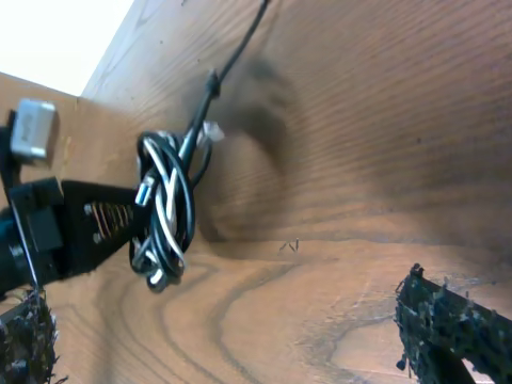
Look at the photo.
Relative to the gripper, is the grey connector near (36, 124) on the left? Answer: yes
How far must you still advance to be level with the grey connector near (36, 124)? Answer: Roughly 165 mm.
